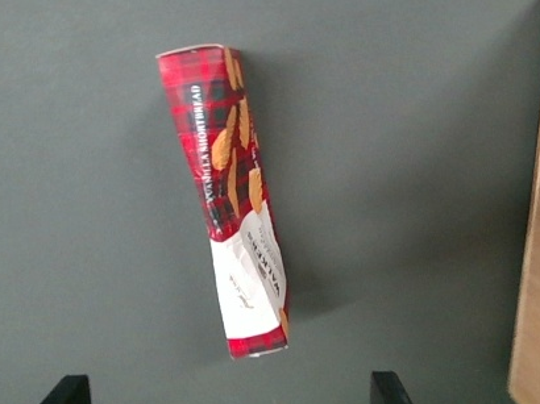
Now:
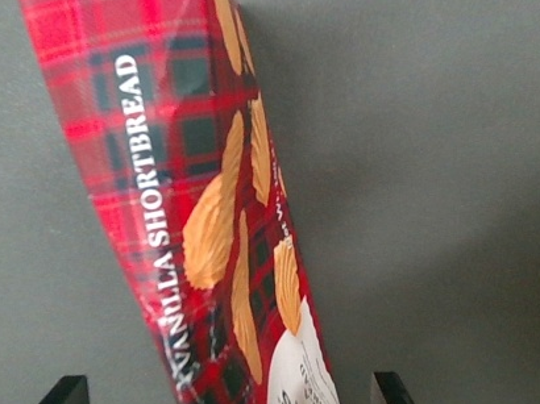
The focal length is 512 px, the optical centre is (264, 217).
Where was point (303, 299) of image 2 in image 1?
[264, 200]
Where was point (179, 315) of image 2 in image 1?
[209, 176]
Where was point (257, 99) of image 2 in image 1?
[243, 99]
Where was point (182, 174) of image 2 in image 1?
[213, 127]
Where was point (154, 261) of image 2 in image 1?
[201, 156]
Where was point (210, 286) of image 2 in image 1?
[220, 169]
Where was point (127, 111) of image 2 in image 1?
[194, 104]
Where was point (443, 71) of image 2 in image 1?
[340, 87]
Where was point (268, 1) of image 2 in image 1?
[252, 49]
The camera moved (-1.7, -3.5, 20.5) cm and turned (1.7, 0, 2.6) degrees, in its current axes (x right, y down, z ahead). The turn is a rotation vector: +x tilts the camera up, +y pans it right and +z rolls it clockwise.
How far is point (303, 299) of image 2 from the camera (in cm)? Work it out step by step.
Match in image 1: (264, 200)
Lens distortion: small
Corrected for the turn = (264, 200) rotated by (-1.7, 0, -2.6) degrees = (264, 215)
Shift in y = 215 - 299 = -84 px
Pixels from centre = 215 - 217 = -2 px
Depth = (focal length * move down - pixels from centre * move ahead) / shift = (512 * (-3.5) - (-2) * 20.5) / (-84) = (-1792 - (-41)) / (-84) = -1751 / (-84) = 20.8 cm
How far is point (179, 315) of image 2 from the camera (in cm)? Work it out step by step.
Match in image 1: (209, 176)
Lens distortion: small
Corrected for the turn = (209, 176) rotated by (-1.7, 0, -2.6) degrees = (208, 194)
Shift in y = 194 - 315 = -121 px
Pixels from centre = 194 - 217 = -23 px
Depth = (focal length * move down - pixels from centre * move ahead) / shift = (512 * (-3.5) - (-23) * 20.5) / (-121) = (-1792 - (-471.5)) / (-121) = -1320.5 / (-121) = 10.9 cm
